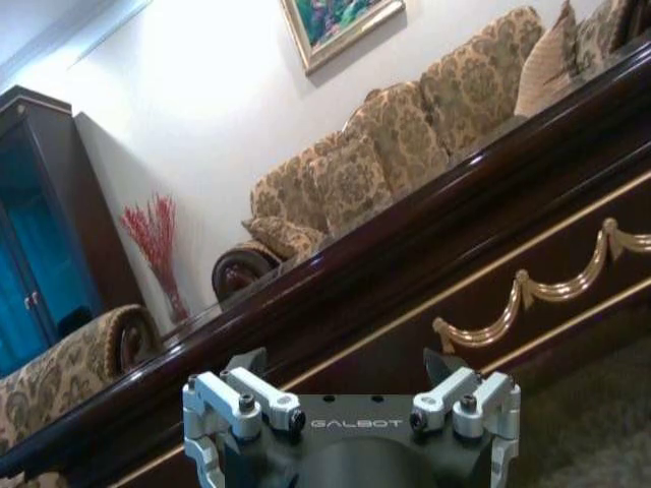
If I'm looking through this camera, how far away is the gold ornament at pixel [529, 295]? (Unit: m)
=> Around 0.420 m
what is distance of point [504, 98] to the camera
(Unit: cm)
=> Around 197.5 cm
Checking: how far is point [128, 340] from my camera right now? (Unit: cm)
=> Around 126.8 cm
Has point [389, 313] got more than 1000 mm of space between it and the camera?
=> No
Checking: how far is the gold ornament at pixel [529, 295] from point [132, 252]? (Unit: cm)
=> Around 295.4 cm
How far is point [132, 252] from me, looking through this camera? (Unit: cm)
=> Around 270.6 cm
